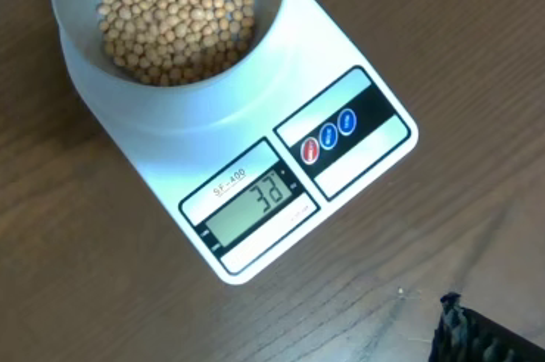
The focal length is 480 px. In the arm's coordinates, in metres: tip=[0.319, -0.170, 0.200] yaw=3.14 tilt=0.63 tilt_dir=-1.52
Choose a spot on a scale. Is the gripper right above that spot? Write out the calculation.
Scale: pixel (255, 144)
Going straight down, the gripper lands at: (222, 279)
Offset right in the image: about 0.019 m
Offset up in the image: about 0.079 m
Image right, in the arm's axes = (cos(yaw), sin(yaw)) = (cos(3.14), sin(3.14)) = (-1.000, 0.002)
Image up, in the arm's axes = (-sin(yaw), cos(yaw)) = (-0.002, -1.000)
Move = offset right * image right + offset up * image up = 0.019 * (-1.000, 0.002) + 0.079 * (-0.002, -1.000) = (-0.019, -0.079) m
New position = tip + move = (0.319, -0.170) + (-0.019, -0.079) = (0.300, -0.249) m
Length of the move = sqrt((-0.019)^2 + (-0.079)^2) = 0.081 m
Lined up (within 0.02 m)? 0.081 >= 0.02, so no
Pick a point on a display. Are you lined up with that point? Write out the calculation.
Display: pixel (268, 193)
Going straight down, the gripper lands at: (222, 279)
Offset right in the image: about 0.027 m
Offset up in the image: about 0.050 m
Image right, in the arm's axes = (cos(yaw), sin(yaw)) = (cos(3.14), sin(3.14)) = (-1.000, 0.002)
Image up, in the arm's axes = (-sin(yaw), cos(yaw)) = (-0.002, -1.000)
Move = offset right * image right + offset up * image up = 0.027 * (-1.000, 0.002) + 0.050 * (-0.002, -1.000) = (-0.027, -0.050) m
New position = tip + move = (0.319, -0.170) + (-0.027, -0.050) = (0.292, -0.220) m
Length of the move = sqrt((-0.027)^2 + (-0.050)^2) = 0.057 m
Lined up (within 0.02 m)? 0.057 >= 0.02, so no
